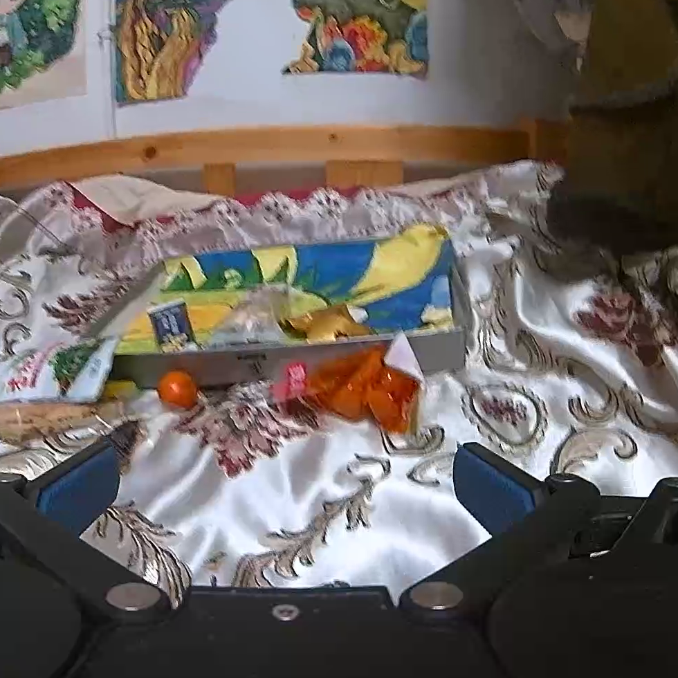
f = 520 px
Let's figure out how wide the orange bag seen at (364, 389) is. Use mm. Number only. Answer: 55
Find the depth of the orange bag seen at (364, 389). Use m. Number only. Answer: 0.356
